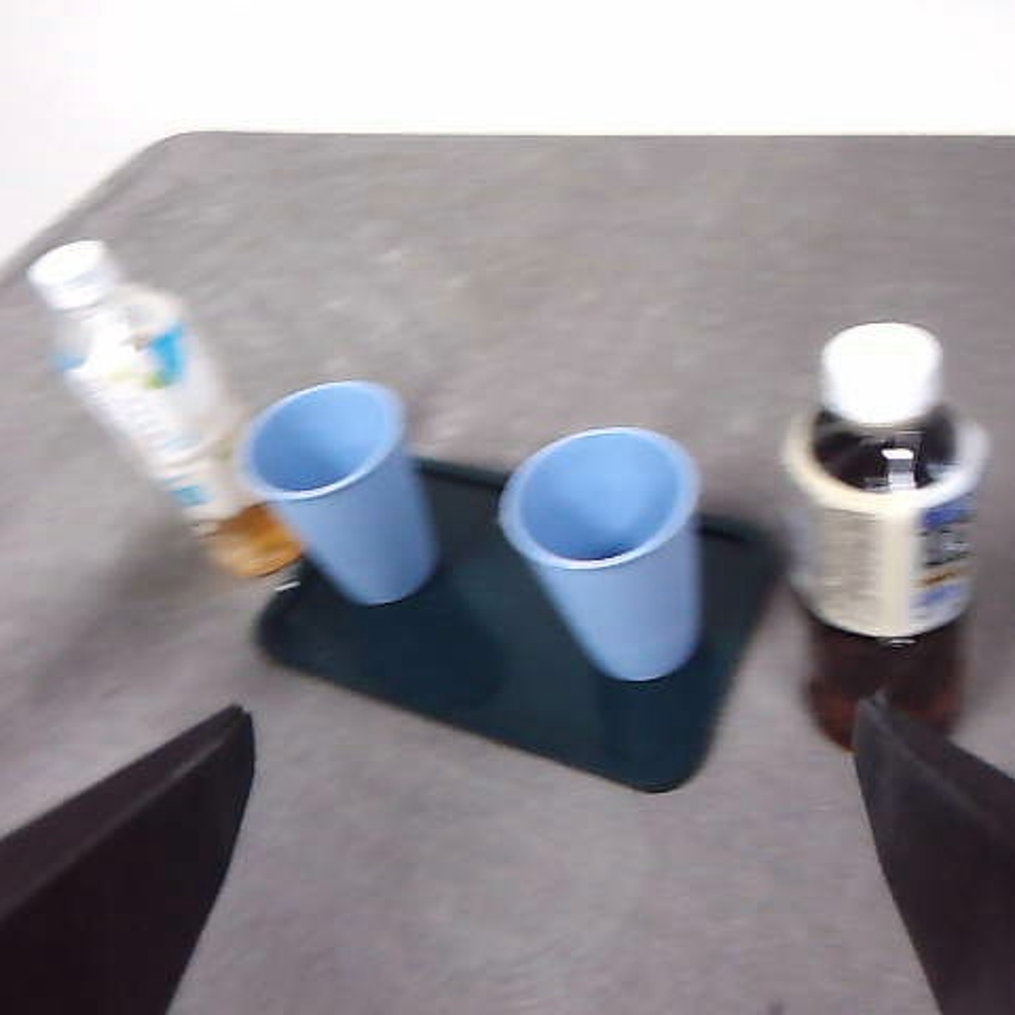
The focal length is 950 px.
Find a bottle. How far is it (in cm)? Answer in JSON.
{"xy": [140, 368], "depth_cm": 48.0}
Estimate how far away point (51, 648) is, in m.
0.579
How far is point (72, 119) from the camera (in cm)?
107.3
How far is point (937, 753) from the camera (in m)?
0.104
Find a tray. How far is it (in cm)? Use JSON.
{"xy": [474, 654], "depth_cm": 50.4}
